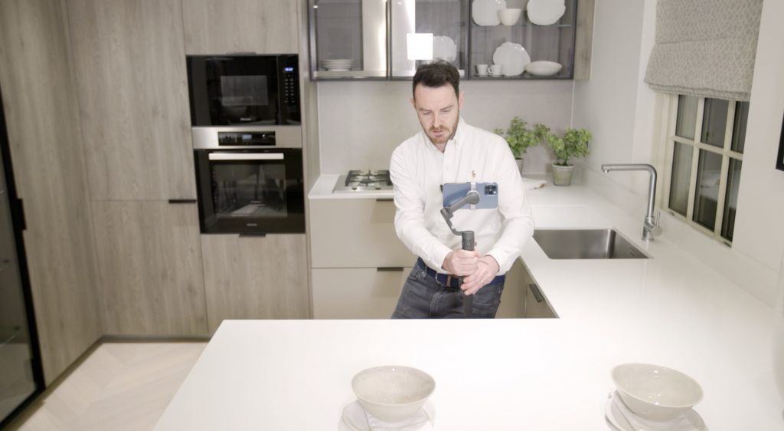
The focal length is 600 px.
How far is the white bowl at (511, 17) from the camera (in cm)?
338.9
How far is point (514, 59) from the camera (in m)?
3.477
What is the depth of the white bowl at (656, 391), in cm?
118.6
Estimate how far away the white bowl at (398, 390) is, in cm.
121.8
